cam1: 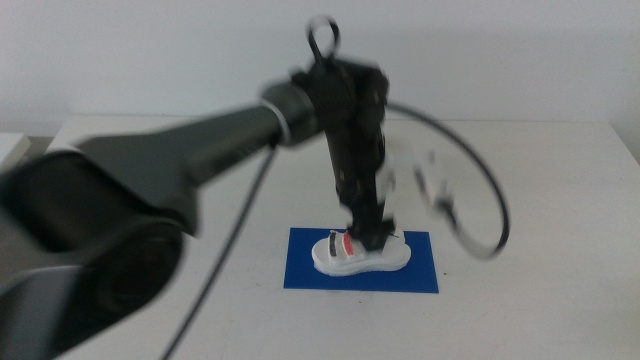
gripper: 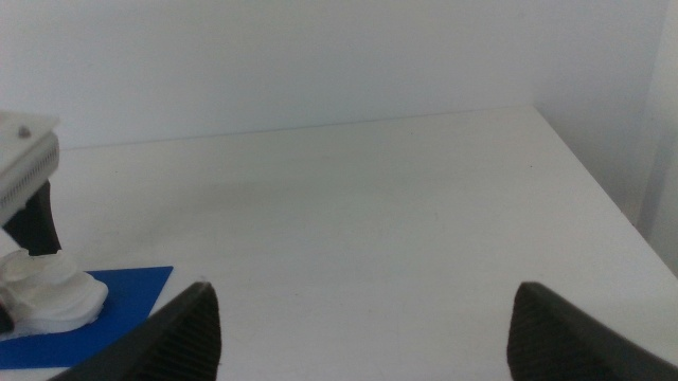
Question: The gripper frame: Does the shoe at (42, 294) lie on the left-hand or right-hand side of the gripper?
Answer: Left.

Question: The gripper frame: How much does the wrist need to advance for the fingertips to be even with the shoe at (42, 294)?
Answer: 19.6cm.

